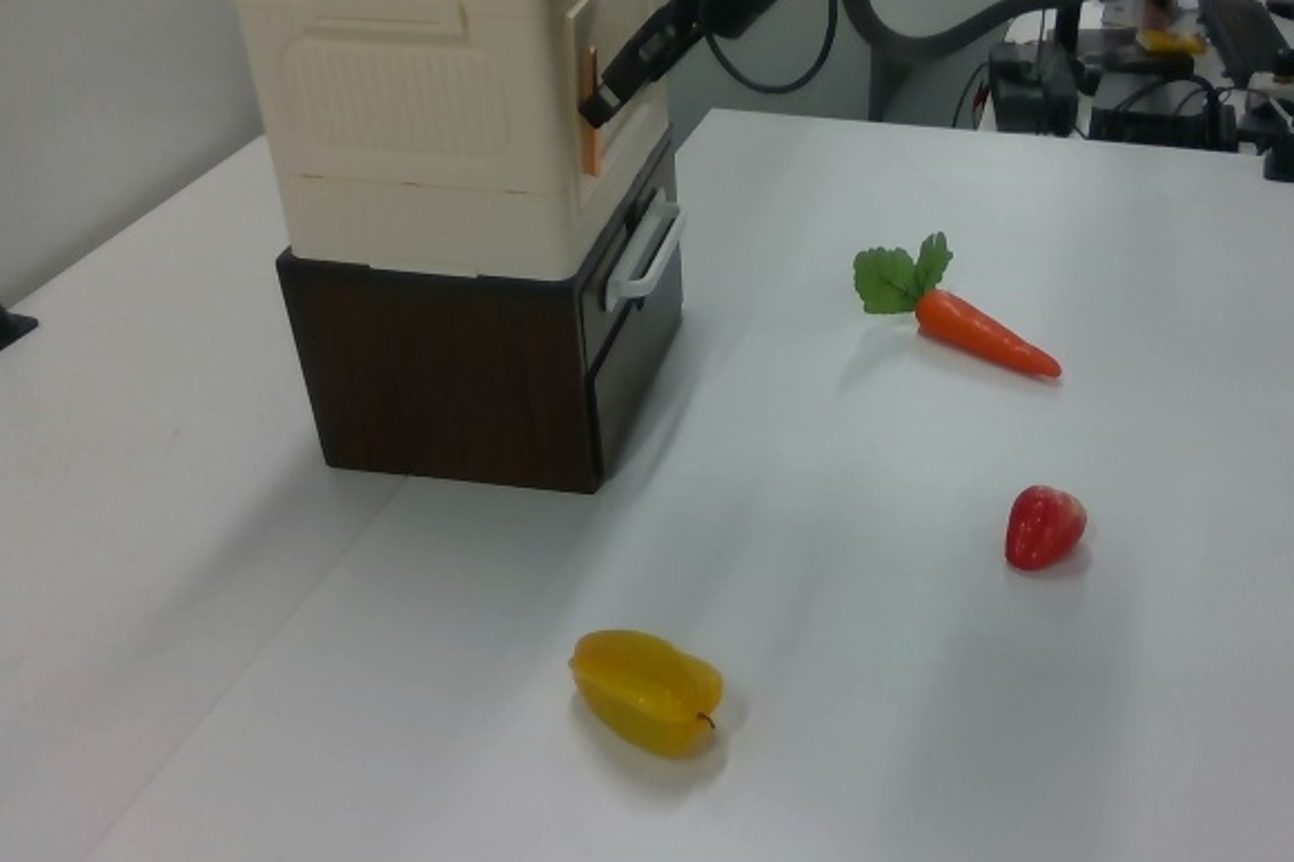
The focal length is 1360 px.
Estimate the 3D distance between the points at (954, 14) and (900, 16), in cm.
3.2
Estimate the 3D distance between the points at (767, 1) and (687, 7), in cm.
5.7
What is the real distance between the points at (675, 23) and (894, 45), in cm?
18.8
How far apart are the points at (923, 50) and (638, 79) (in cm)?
22.7
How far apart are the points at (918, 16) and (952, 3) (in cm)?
2.1
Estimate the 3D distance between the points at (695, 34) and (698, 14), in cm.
5.4
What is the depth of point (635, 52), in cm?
95.9
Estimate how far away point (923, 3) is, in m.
0.819
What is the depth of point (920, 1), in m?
0.818
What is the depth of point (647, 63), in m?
0.962
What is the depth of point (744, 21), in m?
0.968
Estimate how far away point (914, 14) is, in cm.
82.4
